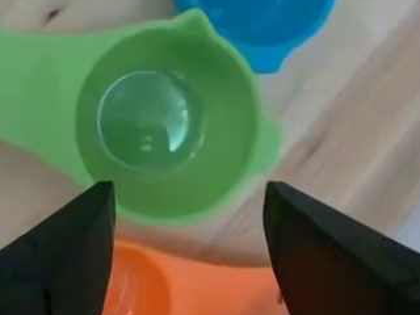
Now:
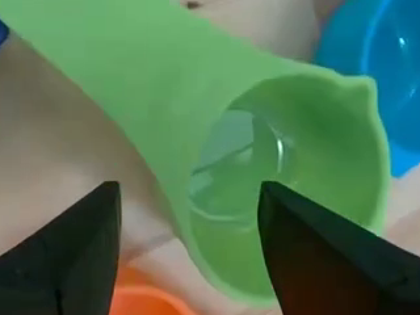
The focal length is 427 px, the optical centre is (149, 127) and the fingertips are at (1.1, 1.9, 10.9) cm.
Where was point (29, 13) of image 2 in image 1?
out of view
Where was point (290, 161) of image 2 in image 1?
[186, 90]
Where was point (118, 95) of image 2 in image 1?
out of view
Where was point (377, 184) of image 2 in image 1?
[248, 85]
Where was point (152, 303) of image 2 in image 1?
[130, 254]
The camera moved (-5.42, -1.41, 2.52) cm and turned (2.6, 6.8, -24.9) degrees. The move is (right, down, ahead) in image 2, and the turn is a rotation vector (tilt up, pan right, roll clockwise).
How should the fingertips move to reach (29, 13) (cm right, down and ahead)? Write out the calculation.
In image 1: out of view, so can't triangulate
Estimated depth ≈ 10.1 cm
Right of the camera = (x - centre x) × depth / focal length = (29 - 149) × 10.1 / 427 = -2.8 cm
Down from the camera = (y - centre y) × depth / focal length = (13 - 127) × 10.1 / 427 = -2.7 cm
Offset = (right, down, depth) - fingertips = (-2.8, -2.7, 10.1) - (1.1, 1.9, 10.9) = (-3.9, -4.6, -0.8) cm
Between the fingers? no
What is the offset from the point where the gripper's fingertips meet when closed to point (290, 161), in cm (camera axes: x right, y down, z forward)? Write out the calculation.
In image 1: (186, 90)
Lens distortion: small
Corrected for the turn = (186, 90) rotated by (-2.6, -6.8, 24.9) degrees = (145, 117)
Parallax in x = 145 - 290 = -145 px
Pixels from centre = 145 - 149 = -4 px
Depth = (focal length × move right - pixels from centre × move ahead) / parallax = (427 × (-5.42) - (-4) × 2.52) / (-145) = (-2314.34 - (-10.08)) / (-145) = -2304.26 / (-145) = 15.9 cm
Right of the camera = (x - centre x) × depth / focal length = (290 - 149) × 15.9 / 427 = 5.3 cm
Down from the camera = (y - centre y) × depth / focal length = (161 - 127) × 15.9 / 427 = 1.3 cm
Offset = (right, down, depth) - fingertips = (5.3, 1.3, 15.9) - (1.1, 1.9, 10.9) = (4.2, -0.6, 5.0) cm
Between the fingers? no
